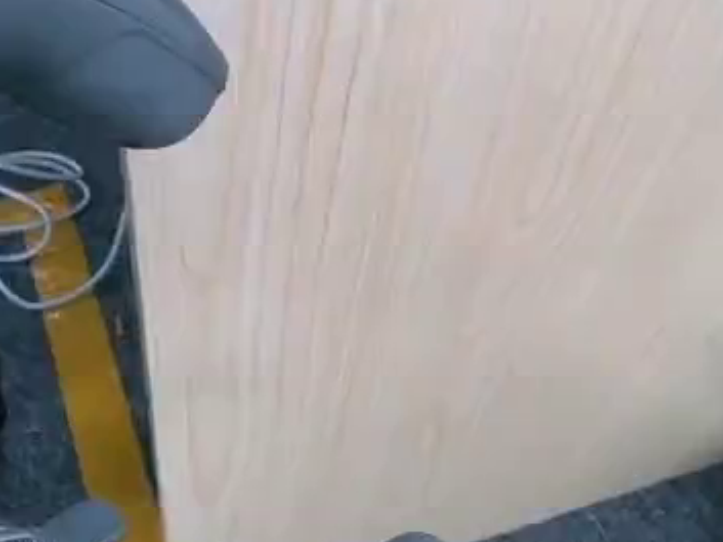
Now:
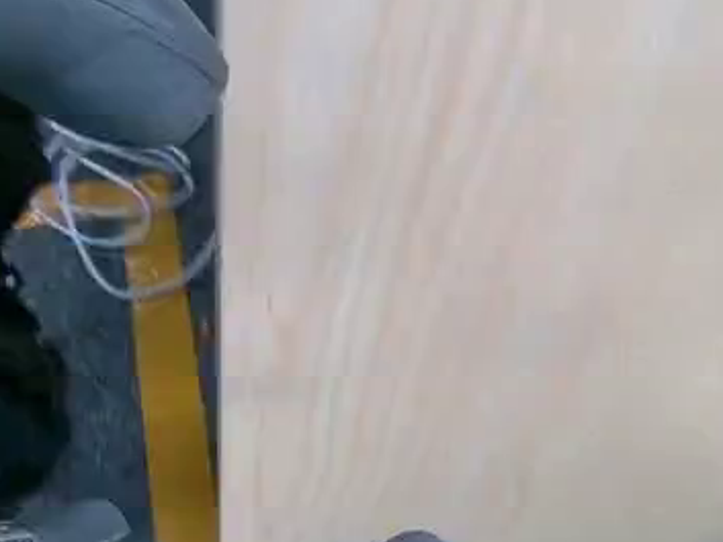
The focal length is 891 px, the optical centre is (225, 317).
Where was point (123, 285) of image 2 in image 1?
[33, 296]
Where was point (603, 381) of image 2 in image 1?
[499, 305]
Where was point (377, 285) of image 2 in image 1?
[287, 227]
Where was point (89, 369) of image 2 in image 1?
[11, 380]
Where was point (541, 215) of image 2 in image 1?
[425, 145]
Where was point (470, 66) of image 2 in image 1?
[346, 7]
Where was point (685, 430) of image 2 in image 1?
[577, 346]
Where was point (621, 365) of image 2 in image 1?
[513, 286]
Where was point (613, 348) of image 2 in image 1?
[504, 271]
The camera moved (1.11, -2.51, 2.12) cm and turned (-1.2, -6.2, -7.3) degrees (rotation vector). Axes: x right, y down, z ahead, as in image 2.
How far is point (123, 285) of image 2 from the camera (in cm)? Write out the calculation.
Match in image 1: (33, 296)
Lens distortion: small
Without the rotation = (33, 296) rotated by (1.2, 6.2, 7.3) degrees = (137, 260)
Shift in y = 260 - 285 = -25 px
Pixels from centre = 260 - 317 = -57 px
Depth = (focal length * move down - pixels from centre * move ahead) / shift = (891 * (-2.51) - (-57) * 2.12) / (-25) = (-2236.41 - (-120.84)) / (-25) = -2115.57 / (-25) = 84.6 cm
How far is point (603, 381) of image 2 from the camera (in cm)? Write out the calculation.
Match in image 1: (499, 305)
Lens distortion: small
Without the rotation = (499, 305) rotated by (1.2, 6.2, 7.3) degrees = (609, 328)
Shift in y = 328 - 381 = -53 px
Pixels from centre = 328 - 317 = 11 px
Depth = (focal length * move down - pixels from centre * move ahead) / shift = (891 * (-2.51) - 11 * 2.12) / (-53) = (-2236.41 - 23.32) / (-53) = -2259.73 / (-53) = 42.6 cm
